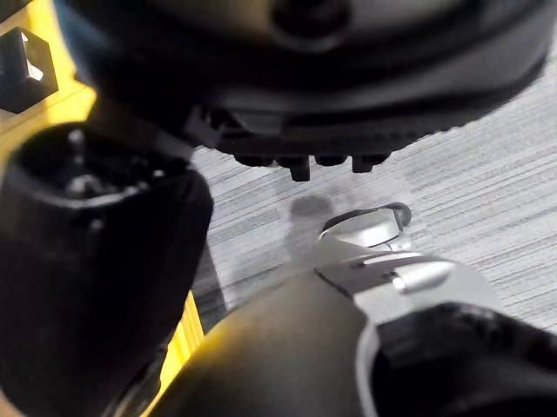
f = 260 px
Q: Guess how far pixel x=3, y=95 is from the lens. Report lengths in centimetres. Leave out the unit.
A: 47.6
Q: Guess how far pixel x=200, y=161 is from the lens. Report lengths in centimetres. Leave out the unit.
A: 71.3
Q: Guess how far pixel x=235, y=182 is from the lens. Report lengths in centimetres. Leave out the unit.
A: 69.5
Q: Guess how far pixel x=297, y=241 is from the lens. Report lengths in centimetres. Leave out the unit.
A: 66.4
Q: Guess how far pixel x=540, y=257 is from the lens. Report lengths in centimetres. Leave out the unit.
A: 56.4
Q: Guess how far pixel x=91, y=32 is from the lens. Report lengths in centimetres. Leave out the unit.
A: 4.0
